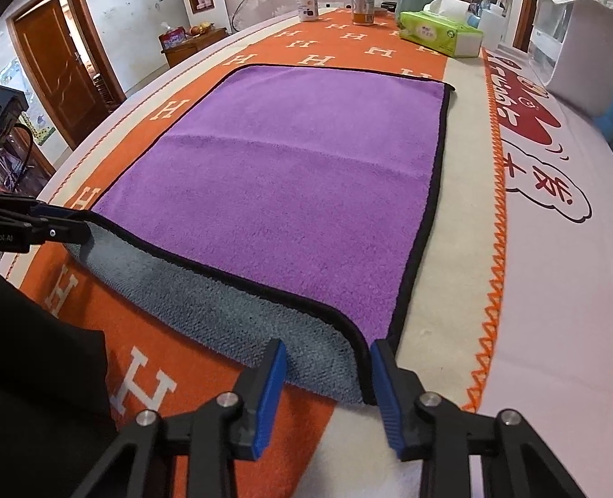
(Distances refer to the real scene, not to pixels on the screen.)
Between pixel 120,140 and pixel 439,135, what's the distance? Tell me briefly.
Looks like 39.6 cm.

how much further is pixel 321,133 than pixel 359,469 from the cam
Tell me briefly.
Something like 12.6 cm.

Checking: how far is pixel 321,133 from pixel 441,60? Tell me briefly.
Close to 32.0 cm.

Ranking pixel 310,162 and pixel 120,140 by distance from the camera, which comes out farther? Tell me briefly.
It's pixel 120,140.

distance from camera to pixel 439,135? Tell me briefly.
Estimated at 21.7 cm.

